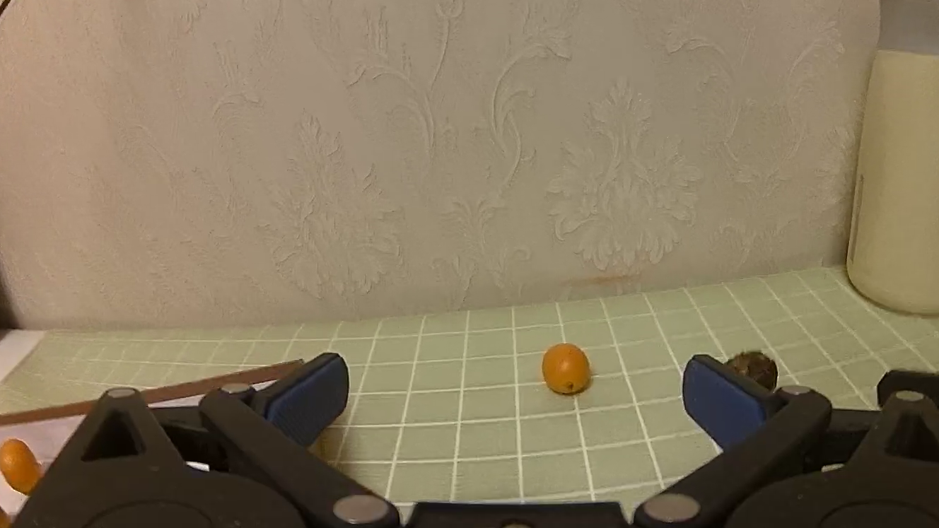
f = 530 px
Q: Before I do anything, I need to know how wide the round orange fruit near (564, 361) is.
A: About 0.031 meters.
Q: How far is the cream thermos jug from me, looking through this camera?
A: About 0.299 meters.
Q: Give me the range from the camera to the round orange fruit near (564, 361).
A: About 0.332 meters.
